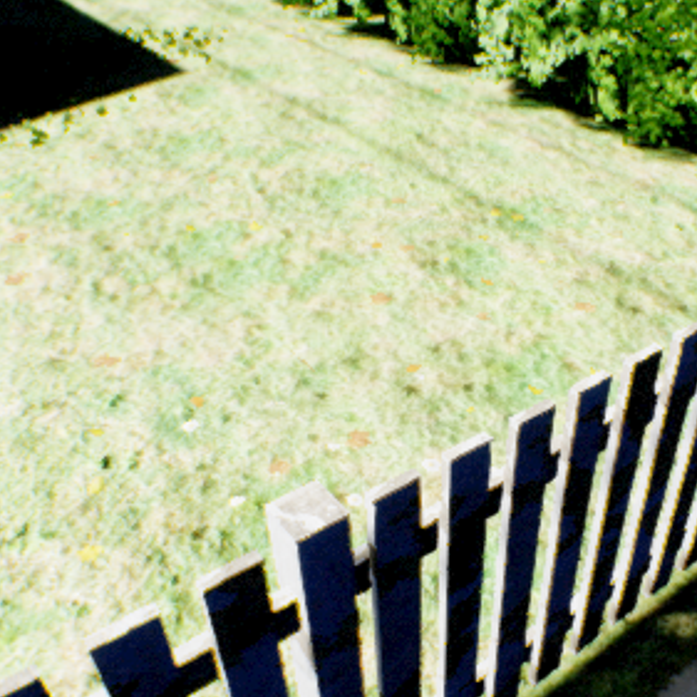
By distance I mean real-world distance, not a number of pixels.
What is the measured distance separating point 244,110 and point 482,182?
8.40ft

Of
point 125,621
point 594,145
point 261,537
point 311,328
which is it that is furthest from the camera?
point 594,145

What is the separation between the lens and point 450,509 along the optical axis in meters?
1.73

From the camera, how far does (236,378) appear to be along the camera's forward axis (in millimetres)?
4165

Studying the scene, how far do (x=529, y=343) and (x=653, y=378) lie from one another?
7.56 ft

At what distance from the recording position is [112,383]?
4192mm

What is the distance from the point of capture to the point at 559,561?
85.5 inches

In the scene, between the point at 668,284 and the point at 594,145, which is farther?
the point at 594,145

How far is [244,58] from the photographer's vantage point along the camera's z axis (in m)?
8.95

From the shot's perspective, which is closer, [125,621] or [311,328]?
[125,621]

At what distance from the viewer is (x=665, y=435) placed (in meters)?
2.19

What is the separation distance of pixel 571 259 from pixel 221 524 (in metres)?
2.92

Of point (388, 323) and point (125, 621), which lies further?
point (388, 323)

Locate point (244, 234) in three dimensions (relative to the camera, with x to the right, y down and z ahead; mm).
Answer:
(-643, -732, 5512)

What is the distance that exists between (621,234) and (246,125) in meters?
3.51

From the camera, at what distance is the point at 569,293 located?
4.69 metres

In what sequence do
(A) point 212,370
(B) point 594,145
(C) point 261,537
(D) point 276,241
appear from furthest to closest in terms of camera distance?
(B) point 594,145, (D) point 276,241, (A) point 212,370, (C) point 261,537

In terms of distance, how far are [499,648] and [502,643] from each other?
2cm

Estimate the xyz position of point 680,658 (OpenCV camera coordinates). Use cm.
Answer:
(113, 106, 248)

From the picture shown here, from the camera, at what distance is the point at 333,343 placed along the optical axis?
14.4ft

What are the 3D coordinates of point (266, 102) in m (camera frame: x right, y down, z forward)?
(-0.68, -2.23, 7.73)

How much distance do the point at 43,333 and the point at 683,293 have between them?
12.0 ft

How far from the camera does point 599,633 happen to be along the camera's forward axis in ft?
8.59
